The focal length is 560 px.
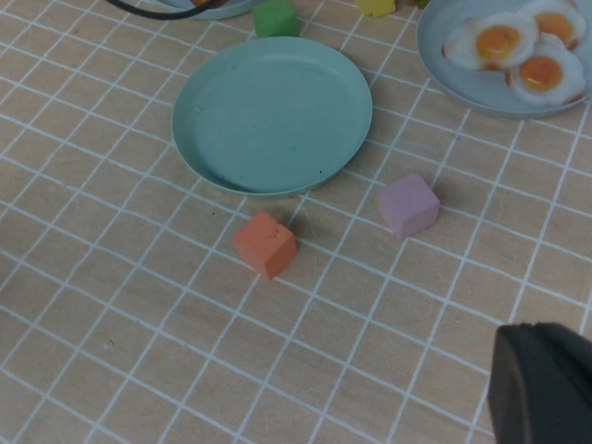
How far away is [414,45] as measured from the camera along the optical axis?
57.3 centimetres

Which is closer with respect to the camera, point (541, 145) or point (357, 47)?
point (541, 145)

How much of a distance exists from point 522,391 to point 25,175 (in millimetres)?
544

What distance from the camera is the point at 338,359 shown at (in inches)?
16.46

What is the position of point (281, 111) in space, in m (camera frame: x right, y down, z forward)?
(-0.014, -0.107, 0.542)

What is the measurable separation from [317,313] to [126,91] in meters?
0.315

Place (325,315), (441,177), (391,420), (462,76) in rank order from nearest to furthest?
(391,420)
(325,315)
(441,177)
(462,76)

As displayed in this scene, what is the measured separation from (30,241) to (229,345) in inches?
8.24

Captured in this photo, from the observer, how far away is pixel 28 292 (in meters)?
0.475

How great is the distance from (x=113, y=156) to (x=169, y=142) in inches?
2.17

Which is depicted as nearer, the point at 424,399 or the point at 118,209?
the point at 424,399

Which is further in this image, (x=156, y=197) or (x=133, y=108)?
(x=133, y=108)

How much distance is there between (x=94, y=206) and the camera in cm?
51.3

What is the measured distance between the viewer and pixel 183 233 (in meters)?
0.489

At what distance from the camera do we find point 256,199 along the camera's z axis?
1.633 ft

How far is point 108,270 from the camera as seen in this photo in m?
0.478

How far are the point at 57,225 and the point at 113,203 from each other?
0.170 ft

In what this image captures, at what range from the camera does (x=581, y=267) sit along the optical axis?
0.435 m

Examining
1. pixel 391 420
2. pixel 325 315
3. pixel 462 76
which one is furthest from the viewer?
pixel 462 76

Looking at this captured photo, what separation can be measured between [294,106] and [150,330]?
0.814ft

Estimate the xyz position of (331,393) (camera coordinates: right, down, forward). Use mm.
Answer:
(26, 125, 406)

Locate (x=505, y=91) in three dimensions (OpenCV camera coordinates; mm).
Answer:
(197, -122, 525)

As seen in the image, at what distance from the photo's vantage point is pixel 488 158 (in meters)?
0.495
